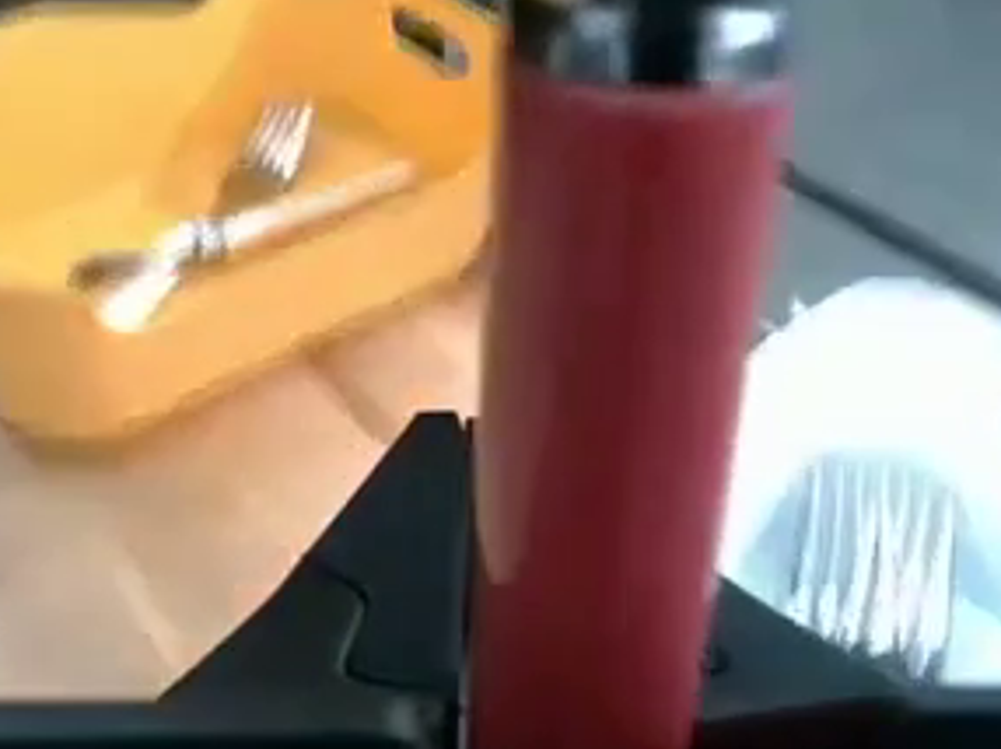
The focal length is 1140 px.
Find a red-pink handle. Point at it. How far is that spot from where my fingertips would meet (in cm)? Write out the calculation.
Where the fingertips would meet: at (475, 460), depth ≈ 10.9 cm
Red-pink handle: at (638, 162), depth ≈ 4.5 cm
Forward = object depth - fingertip depth = 4.5 - 10.9 = -6.4 cm
Right of the fingertips ≈ 0.0 cm
Down from the fingertips ≈ -2.3 cm
Distance = √(forward² + right² + down²) = √((-6.4)² + 0.0² + (-2.3)²) = 6.8 cm
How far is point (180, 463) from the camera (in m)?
0.339
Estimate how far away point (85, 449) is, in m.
0.343
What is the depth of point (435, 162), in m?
0.425
